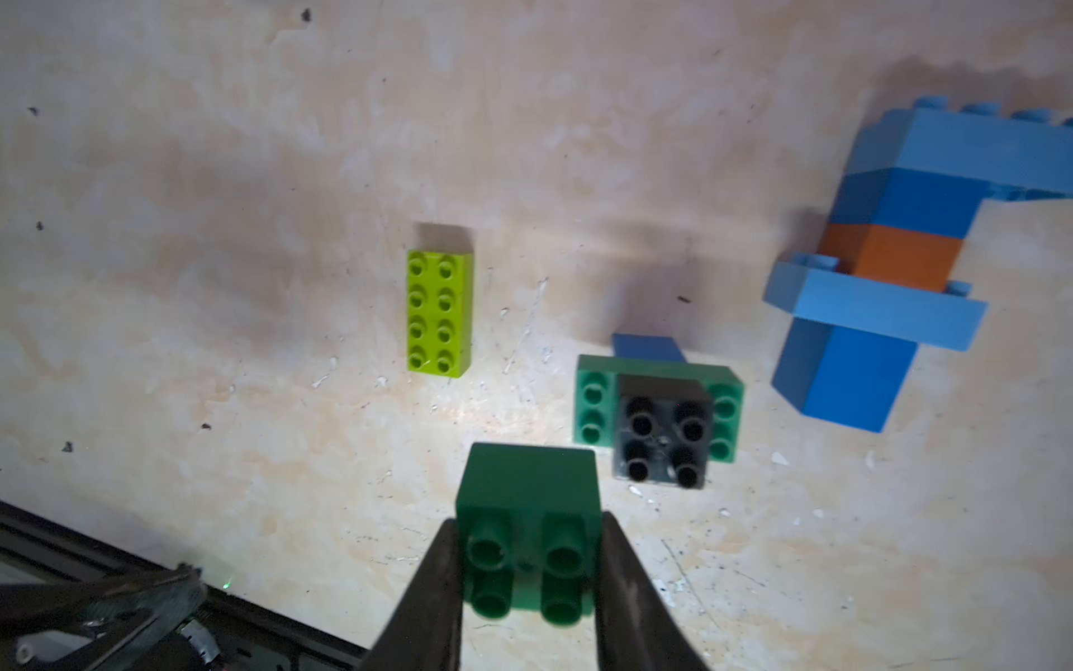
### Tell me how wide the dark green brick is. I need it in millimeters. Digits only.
30

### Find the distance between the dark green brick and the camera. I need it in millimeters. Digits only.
84

